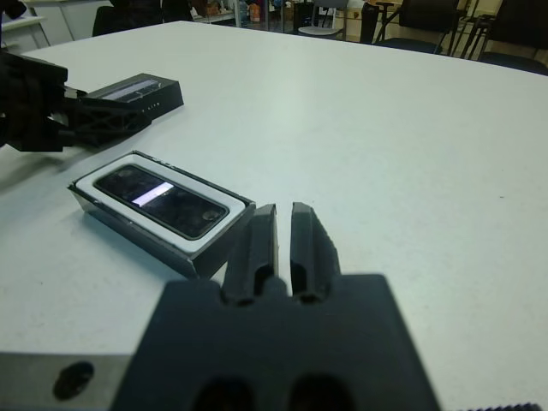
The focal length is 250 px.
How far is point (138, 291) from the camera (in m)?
0.125
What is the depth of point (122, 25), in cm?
181.0
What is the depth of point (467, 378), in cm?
10.0
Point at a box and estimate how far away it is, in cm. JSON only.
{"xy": [197, 257], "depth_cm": 11.6}
